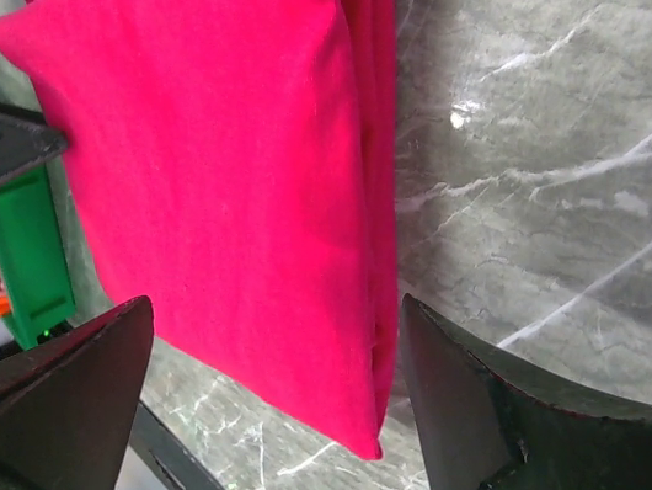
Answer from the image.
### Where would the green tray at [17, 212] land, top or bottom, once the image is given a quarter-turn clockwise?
top

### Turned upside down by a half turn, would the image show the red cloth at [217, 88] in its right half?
yes

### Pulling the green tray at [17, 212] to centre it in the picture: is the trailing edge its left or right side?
left

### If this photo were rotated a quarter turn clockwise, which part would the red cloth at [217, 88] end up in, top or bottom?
top

